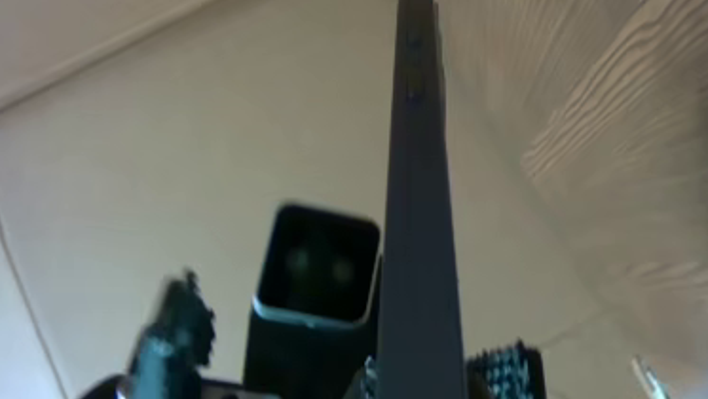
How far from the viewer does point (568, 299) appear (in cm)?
80.0

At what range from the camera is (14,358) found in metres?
0.93

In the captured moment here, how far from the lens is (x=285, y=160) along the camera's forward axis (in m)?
0.90

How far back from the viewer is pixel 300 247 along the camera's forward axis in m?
0.23

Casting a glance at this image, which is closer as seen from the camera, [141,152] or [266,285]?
[266,285]

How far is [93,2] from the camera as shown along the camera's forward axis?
0.76m

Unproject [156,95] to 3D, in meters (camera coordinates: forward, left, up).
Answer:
(0.940, 0.283, 0.152)

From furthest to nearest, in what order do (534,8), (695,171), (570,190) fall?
(570,190) → (534,8) → (695,171)

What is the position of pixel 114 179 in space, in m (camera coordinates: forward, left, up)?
(0.935, 0.337, 0.030)

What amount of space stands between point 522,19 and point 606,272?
32.9cm

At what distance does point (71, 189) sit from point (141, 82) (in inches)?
7.16

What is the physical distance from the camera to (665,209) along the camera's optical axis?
1.424 ft

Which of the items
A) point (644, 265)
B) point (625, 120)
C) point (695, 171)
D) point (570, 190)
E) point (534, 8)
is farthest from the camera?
point (570, 190)

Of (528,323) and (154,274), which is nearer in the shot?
(528,323)

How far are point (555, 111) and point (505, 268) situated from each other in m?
0.32

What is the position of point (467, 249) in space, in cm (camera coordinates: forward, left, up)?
(82.9, -15.7, -6.8)

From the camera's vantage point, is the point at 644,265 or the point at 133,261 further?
the point at 133,261

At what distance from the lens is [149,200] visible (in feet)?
3.02

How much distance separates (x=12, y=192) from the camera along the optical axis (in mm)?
959

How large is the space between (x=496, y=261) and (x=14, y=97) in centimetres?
70.6

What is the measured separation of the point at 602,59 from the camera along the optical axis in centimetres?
39.7

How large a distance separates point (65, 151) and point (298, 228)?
0.82 meters

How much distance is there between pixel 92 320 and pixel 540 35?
731mm
